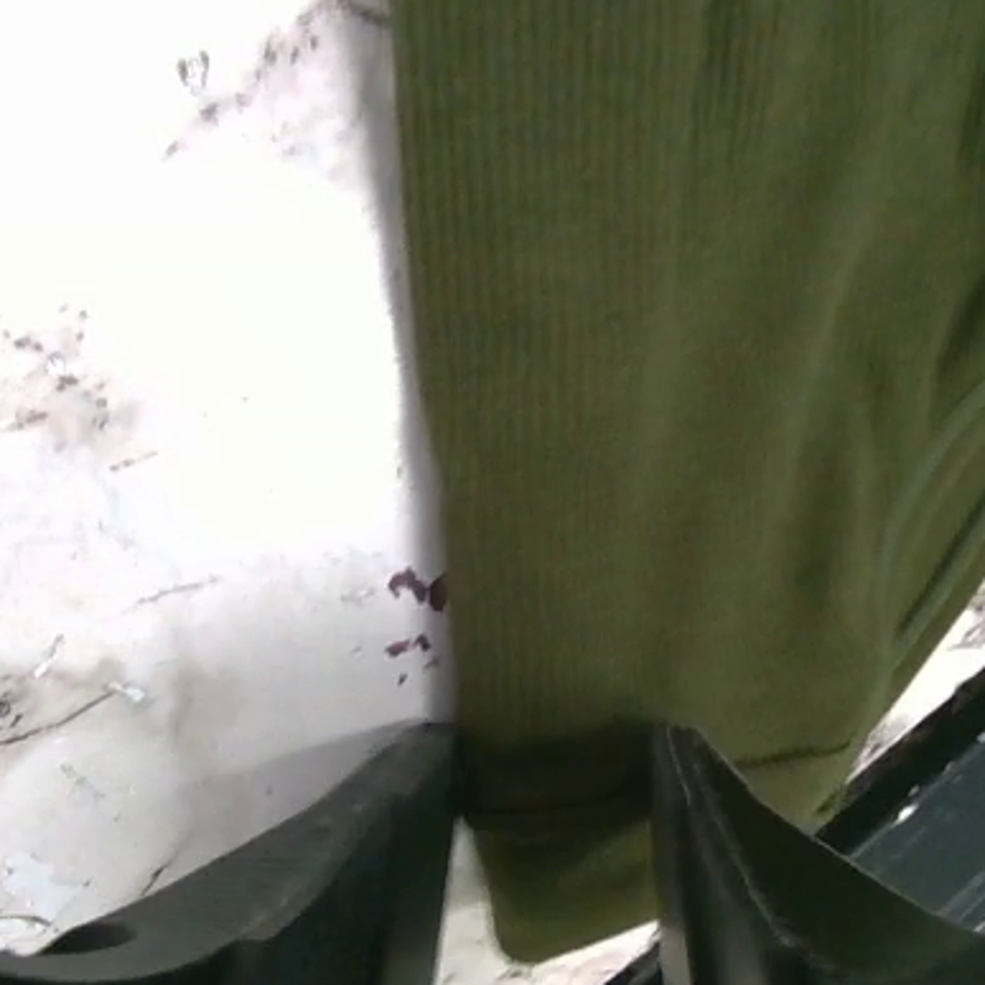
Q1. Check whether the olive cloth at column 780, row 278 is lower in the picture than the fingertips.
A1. no

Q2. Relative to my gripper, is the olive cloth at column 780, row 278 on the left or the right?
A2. right

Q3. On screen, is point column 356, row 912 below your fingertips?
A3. yes

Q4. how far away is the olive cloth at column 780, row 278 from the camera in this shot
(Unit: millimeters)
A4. 139 mm

